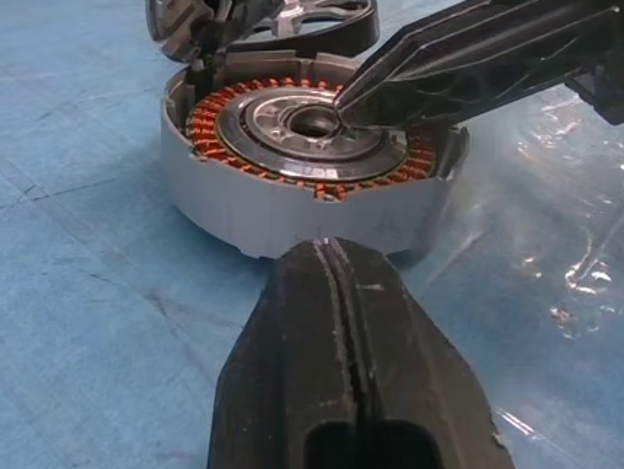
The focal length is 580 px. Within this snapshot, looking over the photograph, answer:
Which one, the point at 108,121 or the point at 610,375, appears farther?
the point at 108,121

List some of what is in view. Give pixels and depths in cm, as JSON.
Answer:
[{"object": "spoked rotor", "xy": [324, 15], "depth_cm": 25.2}]

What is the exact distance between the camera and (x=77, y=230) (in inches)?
6.53

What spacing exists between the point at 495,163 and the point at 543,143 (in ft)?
0.114

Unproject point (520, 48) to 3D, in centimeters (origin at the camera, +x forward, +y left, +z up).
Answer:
(15.4, -5.5, 4.9)

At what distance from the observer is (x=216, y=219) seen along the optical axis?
6.06 inches

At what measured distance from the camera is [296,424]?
0.059 metres

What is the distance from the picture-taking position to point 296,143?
0.169 m

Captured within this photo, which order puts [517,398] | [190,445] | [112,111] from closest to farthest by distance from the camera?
[190,445], [517,398], [112,111]

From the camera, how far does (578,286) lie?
180mm

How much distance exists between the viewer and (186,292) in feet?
0.501

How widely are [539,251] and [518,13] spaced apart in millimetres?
75

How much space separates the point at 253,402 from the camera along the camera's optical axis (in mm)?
65

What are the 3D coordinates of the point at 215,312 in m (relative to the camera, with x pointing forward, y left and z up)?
(0.149, 0.025, -0.021)

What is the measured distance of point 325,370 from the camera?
6.5 centimetres

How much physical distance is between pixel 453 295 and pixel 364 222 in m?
0.039

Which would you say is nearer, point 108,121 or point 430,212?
point 430,212

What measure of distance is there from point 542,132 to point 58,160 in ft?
0.665
